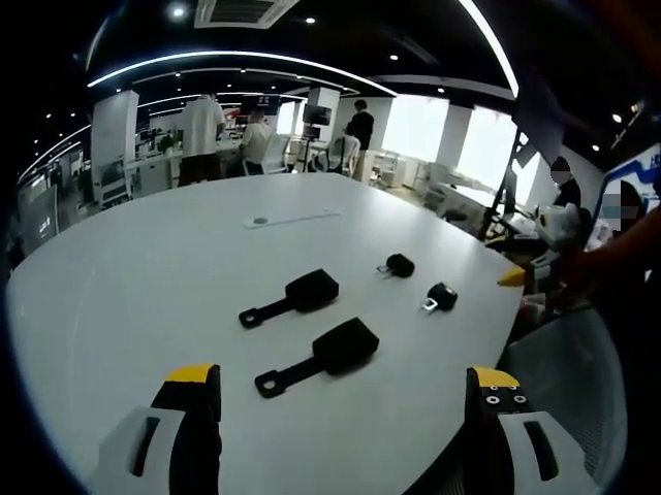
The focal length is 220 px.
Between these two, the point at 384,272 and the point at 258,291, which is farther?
the point at 384,272

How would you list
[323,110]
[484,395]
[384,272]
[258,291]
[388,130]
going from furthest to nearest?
1. [388,130]
2. [323,110]
3. [384,272]
4. [258,291]
5. [484,395]

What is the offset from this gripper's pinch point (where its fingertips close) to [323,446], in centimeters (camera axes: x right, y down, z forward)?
(-2.0, 12.3, 4.6)

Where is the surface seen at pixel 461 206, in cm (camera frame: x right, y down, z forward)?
(138.6, -65.5, 218.0)

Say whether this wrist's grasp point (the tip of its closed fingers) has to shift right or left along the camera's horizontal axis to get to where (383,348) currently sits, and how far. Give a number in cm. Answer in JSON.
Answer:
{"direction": "right", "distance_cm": 5.6}

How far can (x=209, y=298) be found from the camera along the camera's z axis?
0.294 m

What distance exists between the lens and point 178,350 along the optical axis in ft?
0.687

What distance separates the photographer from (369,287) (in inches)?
15.14

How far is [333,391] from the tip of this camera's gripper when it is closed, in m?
0.134

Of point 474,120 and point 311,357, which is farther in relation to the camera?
point 474,120

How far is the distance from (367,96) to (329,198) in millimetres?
5804

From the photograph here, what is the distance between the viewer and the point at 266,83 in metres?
4.243

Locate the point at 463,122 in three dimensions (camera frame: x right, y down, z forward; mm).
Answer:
(2562, -2960, 3321)

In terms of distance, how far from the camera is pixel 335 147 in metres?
2.826

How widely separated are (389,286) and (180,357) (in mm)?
360

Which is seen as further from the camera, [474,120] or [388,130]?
[388,130]

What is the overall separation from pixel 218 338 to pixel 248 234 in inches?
11.25

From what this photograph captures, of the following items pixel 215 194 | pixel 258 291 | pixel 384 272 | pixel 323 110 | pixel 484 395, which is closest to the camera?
pixel 484 395

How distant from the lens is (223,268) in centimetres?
35.9

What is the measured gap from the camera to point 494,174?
10.732 ft

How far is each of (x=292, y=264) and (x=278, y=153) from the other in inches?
99.37

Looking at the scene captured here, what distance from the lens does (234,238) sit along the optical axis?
0.447 m

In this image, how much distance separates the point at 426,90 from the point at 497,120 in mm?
1760

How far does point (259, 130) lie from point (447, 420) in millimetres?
2783

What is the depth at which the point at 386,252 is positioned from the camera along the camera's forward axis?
500mm

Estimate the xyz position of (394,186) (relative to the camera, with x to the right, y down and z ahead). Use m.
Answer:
(1.142, -1.656, 4.359)

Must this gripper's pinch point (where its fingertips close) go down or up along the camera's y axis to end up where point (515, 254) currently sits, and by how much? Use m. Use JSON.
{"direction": "up", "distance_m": 0.076}
